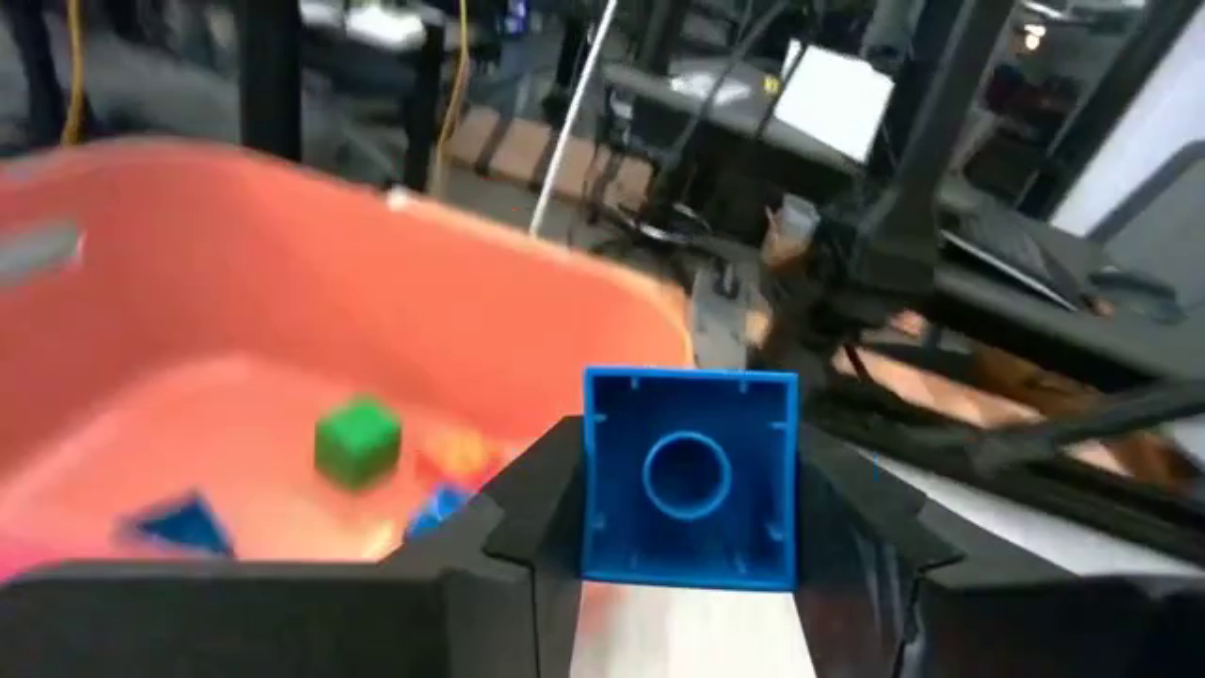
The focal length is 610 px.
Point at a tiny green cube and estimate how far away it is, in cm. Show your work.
Position in the image: (354, 437)
Opposite edges: (358, 396), (358, 490)
Span in the image = 490 - 396 = 94 px
Physical span ≈ 4.5 cm
Distance from the camera = focal length · physical span / span in the image = 610 · 4.5 / 94 = 29.2 cm
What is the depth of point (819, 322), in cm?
42.1
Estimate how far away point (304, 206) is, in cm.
29.8
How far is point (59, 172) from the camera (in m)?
0.242
